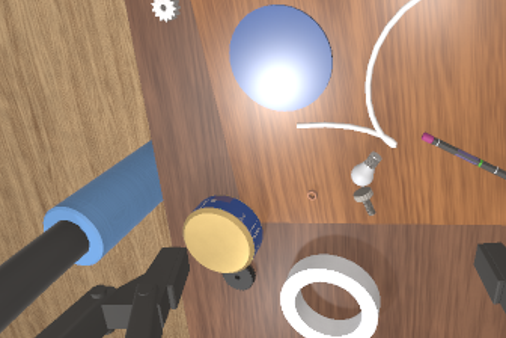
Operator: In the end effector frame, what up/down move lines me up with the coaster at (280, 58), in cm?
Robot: 0.3 cm up
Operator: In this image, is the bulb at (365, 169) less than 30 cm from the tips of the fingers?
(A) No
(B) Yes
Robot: B
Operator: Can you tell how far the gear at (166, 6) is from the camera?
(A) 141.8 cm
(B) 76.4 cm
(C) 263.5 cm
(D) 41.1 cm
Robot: D
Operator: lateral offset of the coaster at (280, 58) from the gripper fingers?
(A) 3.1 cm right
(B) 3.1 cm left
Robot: B
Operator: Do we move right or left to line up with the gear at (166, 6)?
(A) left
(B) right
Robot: A
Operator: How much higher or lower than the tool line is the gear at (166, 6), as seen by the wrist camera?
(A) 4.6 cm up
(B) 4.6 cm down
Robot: A
